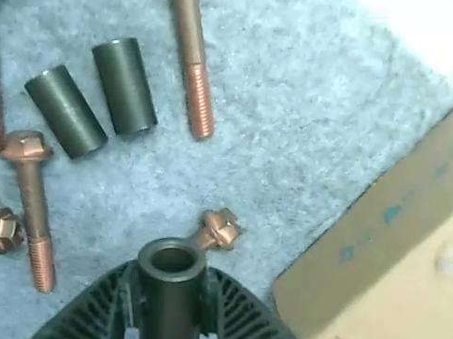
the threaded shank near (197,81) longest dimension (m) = 0.029
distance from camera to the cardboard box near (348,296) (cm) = 14.9
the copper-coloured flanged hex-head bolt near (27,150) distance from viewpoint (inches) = 6.5
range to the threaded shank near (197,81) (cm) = 16.4
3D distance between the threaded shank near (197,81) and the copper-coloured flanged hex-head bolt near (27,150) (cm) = 7.2
